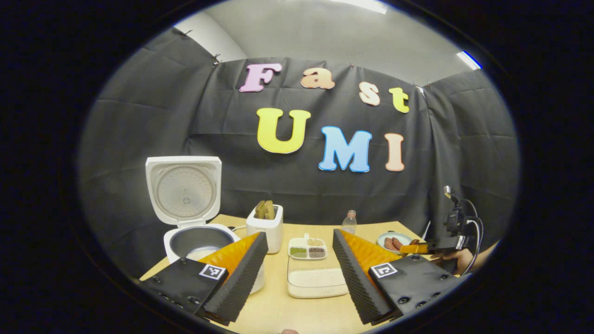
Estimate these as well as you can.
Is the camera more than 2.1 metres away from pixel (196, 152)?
No
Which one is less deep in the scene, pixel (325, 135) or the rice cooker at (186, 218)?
The rice cooker at (186, 218) is closer to the camera.
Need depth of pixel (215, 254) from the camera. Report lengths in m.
0.084 metres, roughly.
